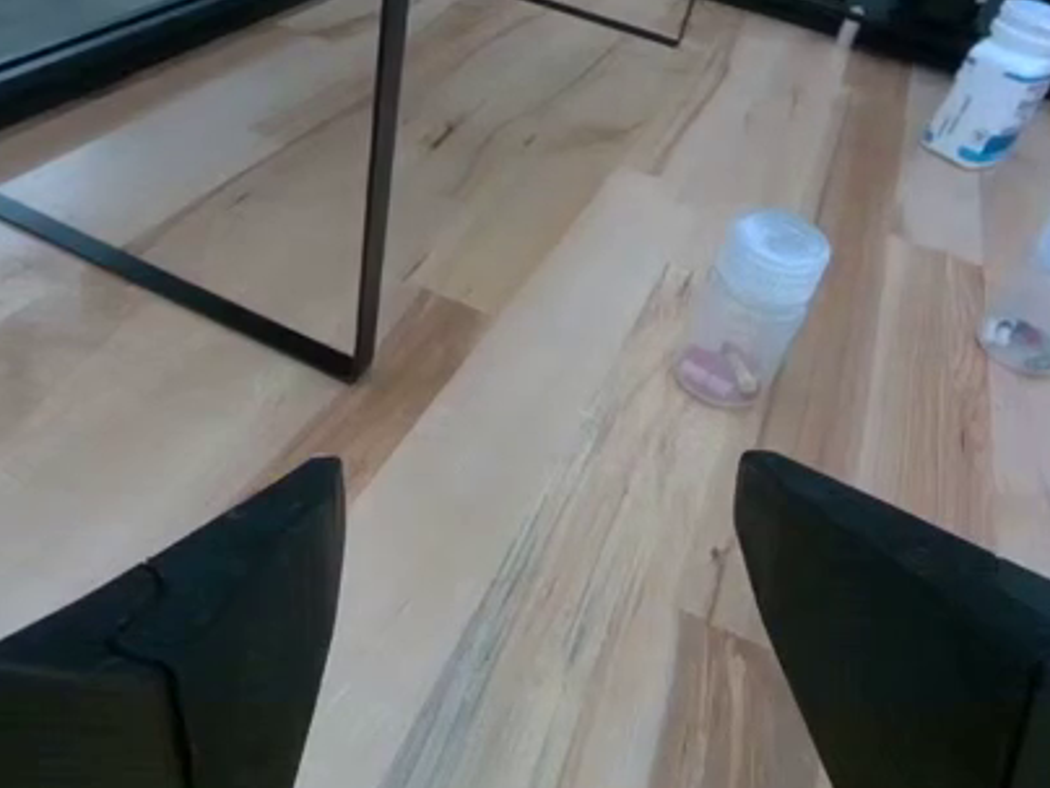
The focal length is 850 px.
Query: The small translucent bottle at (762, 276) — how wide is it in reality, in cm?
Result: My estimate is 3.3 cm.
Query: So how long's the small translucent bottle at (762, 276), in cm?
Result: It comes to about 6.8 cm.
